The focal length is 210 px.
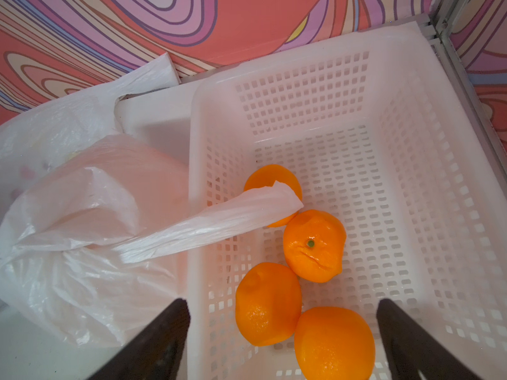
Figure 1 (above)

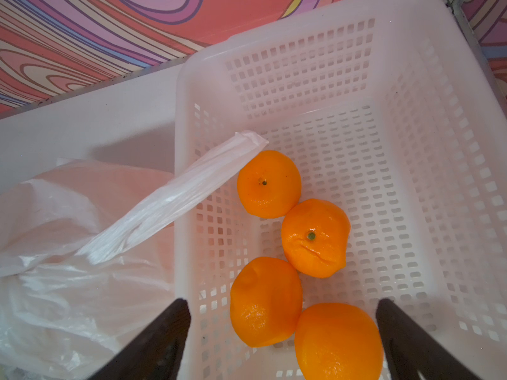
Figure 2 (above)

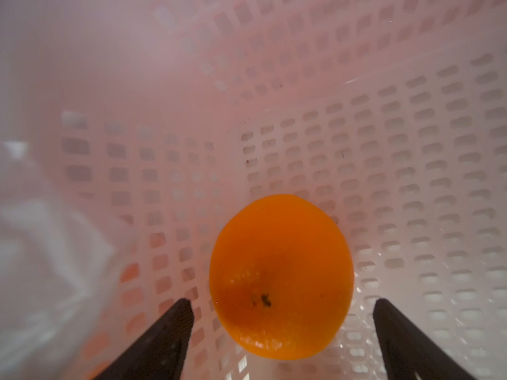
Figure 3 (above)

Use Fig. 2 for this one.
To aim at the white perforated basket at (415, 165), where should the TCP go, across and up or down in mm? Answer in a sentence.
Slide 149 mm right and 4 mm up.
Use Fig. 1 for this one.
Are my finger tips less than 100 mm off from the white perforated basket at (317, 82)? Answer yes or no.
no
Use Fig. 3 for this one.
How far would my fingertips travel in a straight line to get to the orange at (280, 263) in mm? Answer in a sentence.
It measures 21 mm.
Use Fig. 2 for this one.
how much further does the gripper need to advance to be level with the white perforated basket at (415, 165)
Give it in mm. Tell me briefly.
Around 164 mm to go.
